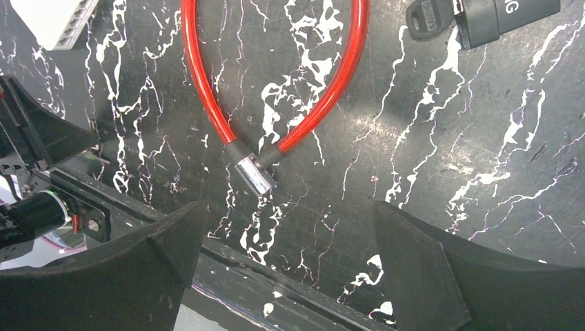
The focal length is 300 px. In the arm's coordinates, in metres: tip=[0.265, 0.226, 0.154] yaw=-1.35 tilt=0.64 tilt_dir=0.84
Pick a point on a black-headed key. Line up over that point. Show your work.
Black-headed key: at (427, 16)
Spot straight below the gripper: (343, 137)
Error right in the image ≈ 0.056 m
Error up in the image ≈ 0.094 m
Image right, in the arm's axes = (cos(yaw), sin(yaw)) = (cos(-1.35), sin(-1.35)) = (0.219, -0.976)
Image up, in the arm's axes = (-sin(yaw), cos(yaw)) = (0.976, 0.219)
Move = error right × image right + error up × image up = 0.056 × (0.219, -0.976) + 0.094 × (0.976, 0.219) = (0.104, -0.034) m
Goal = tip + move = (0.265, 0.226) + (0.104, -0.034) = (0.369, 0.192) m
Distance to move = √(0.104² + (-0.034)²) = 0.109 m
Already lined up (within 0.02 m)? 0.109 ≥ 0.02, so no
